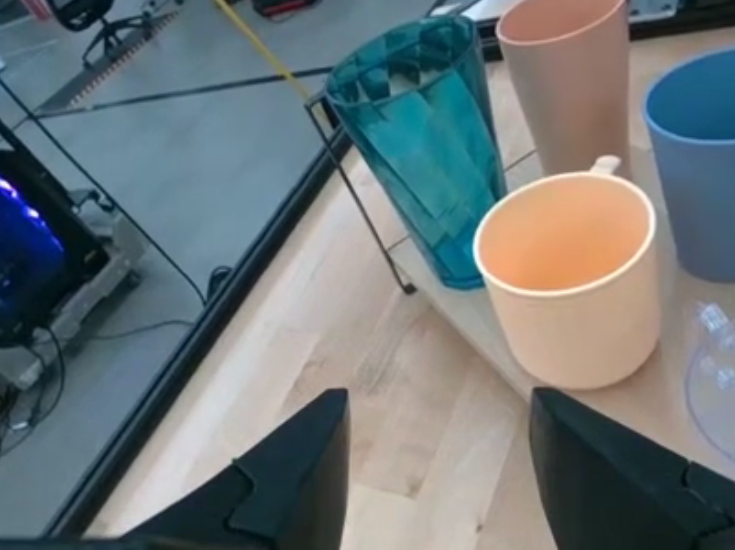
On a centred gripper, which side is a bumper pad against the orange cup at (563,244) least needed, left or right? Left
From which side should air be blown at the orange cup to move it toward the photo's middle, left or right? Right
